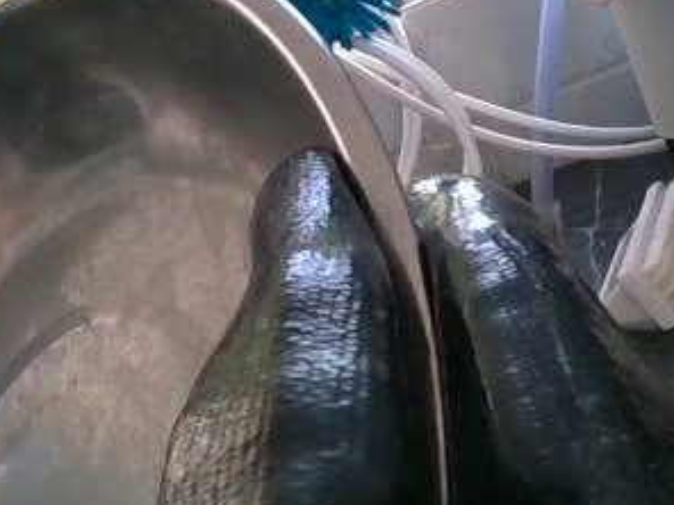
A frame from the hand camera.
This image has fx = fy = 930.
Input: Which is further off, the small white clip at [654, 258] or the point at [502, 446]?
Output: The small white clip at [654, 258].
Input: How much further from the camera does the point at [78, 474] appear to be than the point at [281, 301]?
Output: 4 in.
Input: I need to know which of the point at [142, 142] and the point at [429, 194] is farther from the camera.
Output: The point at [142, 142].
